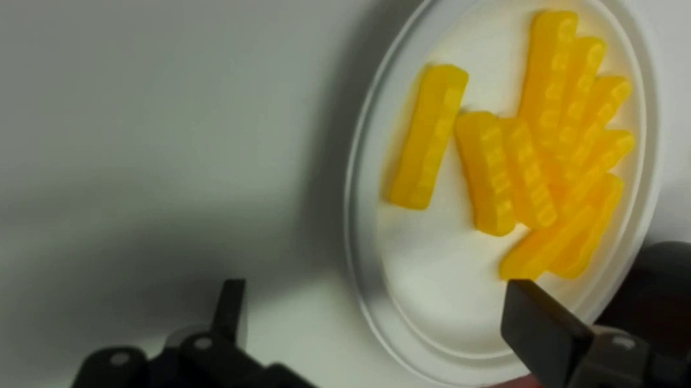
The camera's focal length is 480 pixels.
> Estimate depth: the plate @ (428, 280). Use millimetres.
207
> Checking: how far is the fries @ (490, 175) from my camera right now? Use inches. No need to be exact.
7
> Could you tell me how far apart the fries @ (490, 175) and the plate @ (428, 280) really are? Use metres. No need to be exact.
0.05
